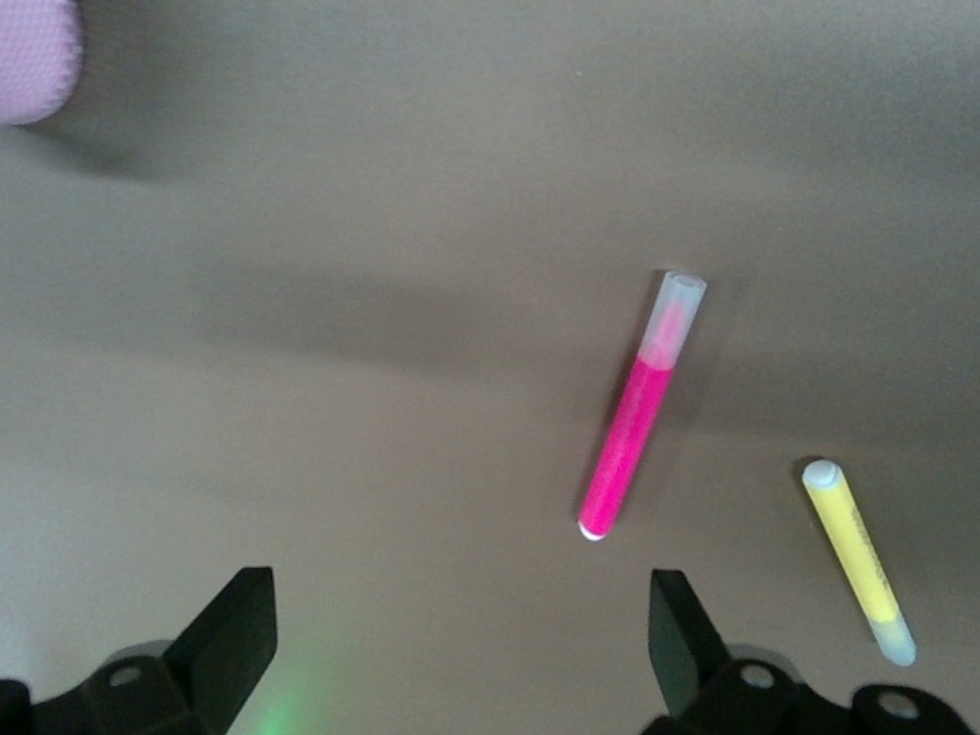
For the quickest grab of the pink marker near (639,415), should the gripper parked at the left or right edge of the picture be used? right
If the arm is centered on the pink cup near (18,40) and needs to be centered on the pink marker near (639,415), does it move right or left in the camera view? right
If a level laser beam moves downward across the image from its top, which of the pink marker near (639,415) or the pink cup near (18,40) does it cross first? the pink cup
